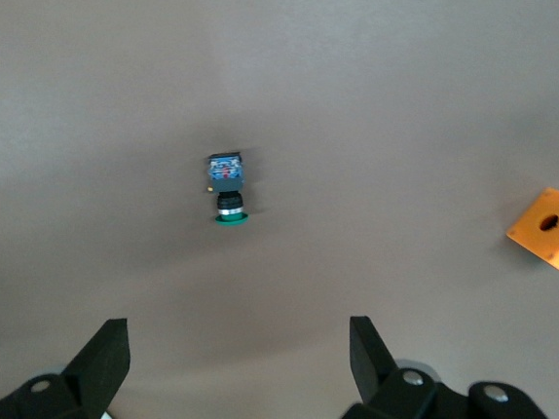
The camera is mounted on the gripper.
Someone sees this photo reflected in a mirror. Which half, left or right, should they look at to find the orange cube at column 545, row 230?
left

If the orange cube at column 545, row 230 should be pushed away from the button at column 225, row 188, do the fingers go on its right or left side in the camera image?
left

